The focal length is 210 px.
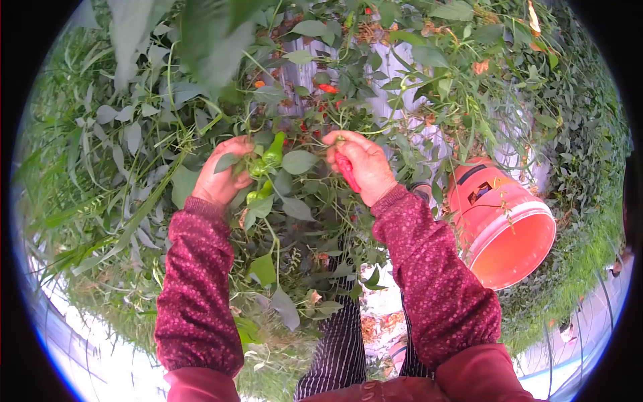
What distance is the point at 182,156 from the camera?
0.263 meters

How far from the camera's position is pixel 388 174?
265mm

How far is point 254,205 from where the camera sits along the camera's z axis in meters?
0.200

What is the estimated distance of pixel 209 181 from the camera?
0.254 meters

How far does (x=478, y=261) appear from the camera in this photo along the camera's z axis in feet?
1.528

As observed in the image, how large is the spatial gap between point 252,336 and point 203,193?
1.180 feet

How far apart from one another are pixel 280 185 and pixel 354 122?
265 mm

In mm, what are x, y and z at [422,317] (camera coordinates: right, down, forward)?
(122, 142, 206)

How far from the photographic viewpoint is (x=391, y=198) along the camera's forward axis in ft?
0.856

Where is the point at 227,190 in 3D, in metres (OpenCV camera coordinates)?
(-0.147, -0.019, 0.289)

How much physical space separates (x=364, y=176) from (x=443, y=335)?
8.93 inches

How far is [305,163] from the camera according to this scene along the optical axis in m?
0.233

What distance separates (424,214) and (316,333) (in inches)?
13.47

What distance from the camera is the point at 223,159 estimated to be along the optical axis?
24.4cm

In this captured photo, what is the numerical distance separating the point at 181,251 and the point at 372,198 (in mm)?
271

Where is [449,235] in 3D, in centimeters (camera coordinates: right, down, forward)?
(16.9, 4.4, 23.9)

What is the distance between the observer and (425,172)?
0.511 metres
